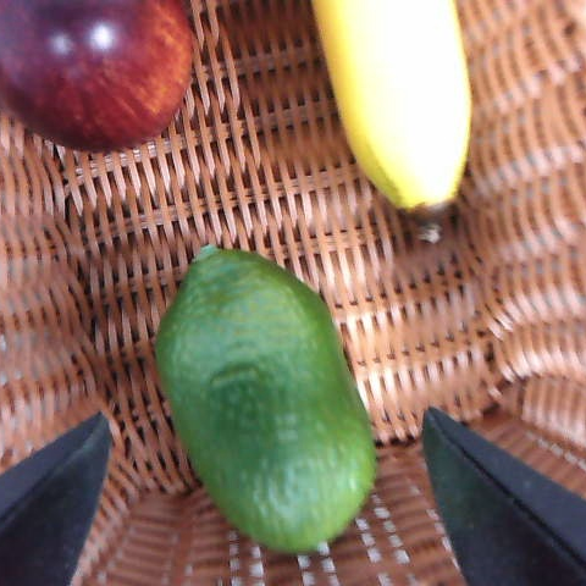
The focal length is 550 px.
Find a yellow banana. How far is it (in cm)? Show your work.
Position in the image: (399, 92)
Opposite edges: (344, 127), (471, 102)
Span in the image = sqrt((471 - 344)^2 + (127 - 102)^2) = 129 px
Real span ≈ 3.6 cm
Distance from the camera = focal length * real span / span in the image = 550 * 3.6 / 129 = 15.3 cm
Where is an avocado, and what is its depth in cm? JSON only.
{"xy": [261, 397], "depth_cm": 13.9}
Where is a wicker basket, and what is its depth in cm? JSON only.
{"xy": [552, 307], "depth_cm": 16.3}
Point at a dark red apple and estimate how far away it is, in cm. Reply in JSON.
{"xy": [70, 67], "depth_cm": 14.1}
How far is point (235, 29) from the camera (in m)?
0.19
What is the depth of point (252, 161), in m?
0.20
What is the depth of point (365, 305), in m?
0.19
